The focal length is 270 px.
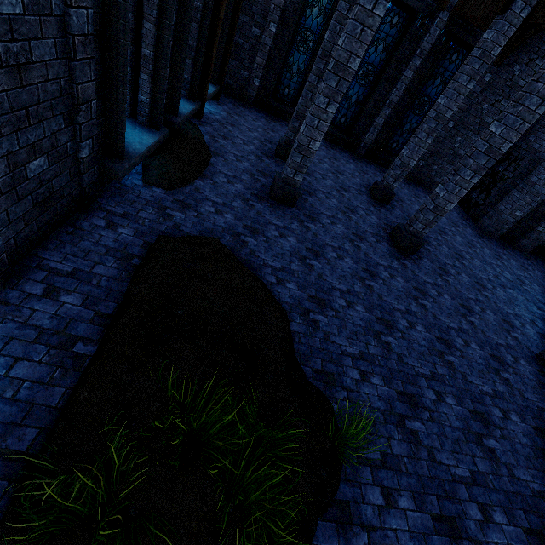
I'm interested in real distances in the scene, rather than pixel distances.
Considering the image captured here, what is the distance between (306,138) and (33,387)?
6.27m

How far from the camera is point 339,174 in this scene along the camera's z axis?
1085 cm

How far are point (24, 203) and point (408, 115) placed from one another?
15167 mm

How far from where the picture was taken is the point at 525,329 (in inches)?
303

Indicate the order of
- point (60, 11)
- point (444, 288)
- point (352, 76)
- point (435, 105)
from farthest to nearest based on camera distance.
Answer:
point (435, 105) > point (444, 288) > point (352, 76) > point (60, 11)

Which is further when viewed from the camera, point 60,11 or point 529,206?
point 529,206

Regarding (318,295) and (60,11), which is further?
(318,295)

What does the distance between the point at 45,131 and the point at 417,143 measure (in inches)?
386

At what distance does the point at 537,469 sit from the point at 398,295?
11.7 feet

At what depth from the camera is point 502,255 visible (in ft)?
38.8

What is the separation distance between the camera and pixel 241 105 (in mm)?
12266

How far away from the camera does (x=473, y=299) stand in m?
7.72

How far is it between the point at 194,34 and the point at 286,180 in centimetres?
453

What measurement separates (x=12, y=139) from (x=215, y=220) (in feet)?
10.6

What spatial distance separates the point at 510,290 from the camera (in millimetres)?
9328

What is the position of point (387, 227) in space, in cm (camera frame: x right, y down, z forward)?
(375, -146, 891)

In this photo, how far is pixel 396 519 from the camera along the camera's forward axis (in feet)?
10.1

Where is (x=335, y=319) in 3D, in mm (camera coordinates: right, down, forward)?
(1156, 861, 4965)

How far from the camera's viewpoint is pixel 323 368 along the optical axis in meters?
4.12

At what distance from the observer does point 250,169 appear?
800cm

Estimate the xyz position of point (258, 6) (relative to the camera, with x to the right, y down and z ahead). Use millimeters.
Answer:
(-540, -10223, 10469)

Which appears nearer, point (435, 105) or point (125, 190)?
point (125, 190)

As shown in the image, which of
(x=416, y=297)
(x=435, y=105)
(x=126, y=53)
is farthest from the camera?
(x=435, y=105)
